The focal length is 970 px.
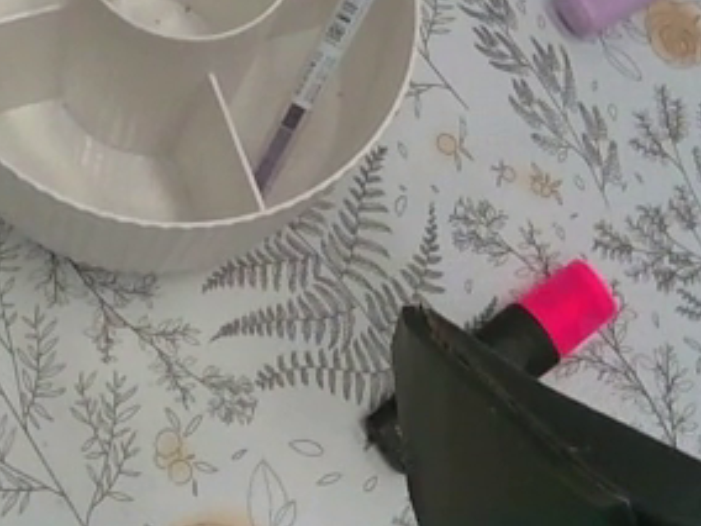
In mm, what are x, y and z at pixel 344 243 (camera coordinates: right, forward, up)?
(-3, 370, 8)

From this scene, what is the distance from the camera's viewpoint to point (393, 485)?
1.171 feet

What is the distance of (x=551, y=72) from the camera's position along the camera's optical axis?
1.363 feet

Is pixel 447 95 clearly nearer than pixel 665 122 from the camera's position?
Yes

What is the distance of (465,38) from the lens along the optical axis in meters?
0.41

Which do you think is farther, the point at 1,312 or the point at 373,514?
the point at 373,514

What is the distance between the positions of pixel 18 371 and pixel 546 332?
0.625 feet

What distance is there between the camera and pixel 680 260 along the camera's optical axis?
1.359ft

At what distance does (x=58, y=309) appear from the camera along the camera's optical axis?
0.33 metres

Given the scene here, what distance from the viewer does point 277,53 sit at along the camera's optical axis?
1.135ft

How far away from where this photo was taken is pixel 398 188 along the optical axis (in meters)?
0.38

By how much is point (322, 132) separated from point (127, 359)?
104 mm

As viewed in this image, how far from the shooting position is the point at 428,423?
0.13 meters

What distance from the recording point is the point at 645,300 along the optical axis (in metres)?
0.41

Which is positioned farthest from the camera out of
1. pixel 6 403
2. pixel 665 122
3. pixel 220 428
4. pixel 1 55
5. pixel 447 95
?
pixel 665 122

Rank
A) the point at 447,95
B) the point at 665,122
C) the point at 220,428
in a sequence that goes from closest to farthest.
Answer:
the point at 220,428 → the point at 447,95 → the point at 665,122

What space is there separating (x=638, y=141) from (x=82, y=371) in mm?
245

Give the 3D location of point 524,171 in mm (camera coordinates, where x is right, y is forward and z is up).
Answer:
(68, 401, 37)

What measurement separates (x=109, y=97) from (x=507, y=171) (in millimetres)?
175

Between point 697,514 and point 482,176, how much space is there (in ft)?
1.06

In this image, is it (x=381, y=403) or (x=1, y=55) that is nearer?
(x=1, y=55)

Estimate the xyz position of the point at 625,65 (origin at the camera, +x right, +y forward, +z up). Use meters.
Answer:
(0.115, 0.428, 0.084)

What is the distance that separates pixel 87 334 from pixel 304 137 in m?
0.10
